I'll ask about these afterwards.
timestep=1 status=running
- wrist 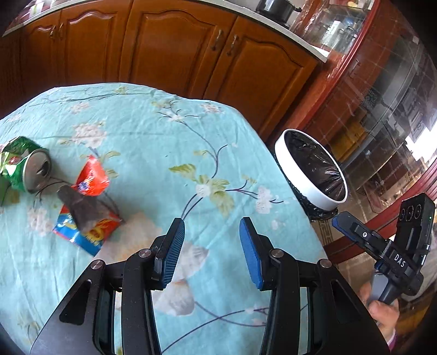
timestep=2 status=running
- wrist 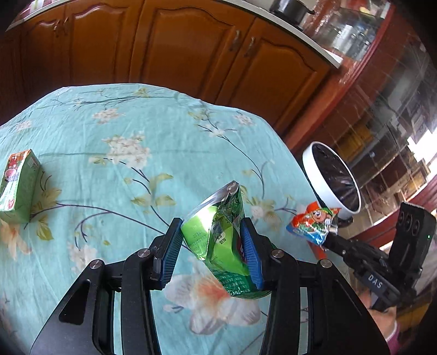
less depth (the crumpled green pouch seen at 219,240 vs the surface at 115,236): The crumpled green pouch seen at 219,240
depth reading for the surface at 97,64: 21.4 inches
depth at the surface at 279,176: 10.6 inches
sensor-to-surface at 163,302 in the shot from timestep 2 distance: 4.7 inches
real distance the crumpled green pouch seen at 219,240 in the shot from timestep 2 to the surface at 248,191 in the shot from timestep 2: 5.8 inches
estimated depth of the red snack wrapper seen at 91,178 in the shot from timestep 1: 5.2 inches
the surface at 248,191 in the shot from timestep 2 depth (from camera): 9.0 inches
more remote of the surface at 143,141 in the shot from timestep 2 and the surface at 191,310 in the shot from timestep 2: The surface at 143,141 in the shot from timestep 2
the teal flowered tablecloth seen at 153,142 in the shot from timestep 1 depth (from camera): 8.9 inches
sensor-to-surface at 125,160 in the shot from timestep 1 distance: 7.5 inches
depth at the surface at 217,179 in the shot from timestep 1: 8.8 inches
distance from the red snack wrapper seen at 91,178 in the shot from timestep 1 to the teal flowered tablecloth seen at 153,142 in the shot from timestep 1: 4.4 inches
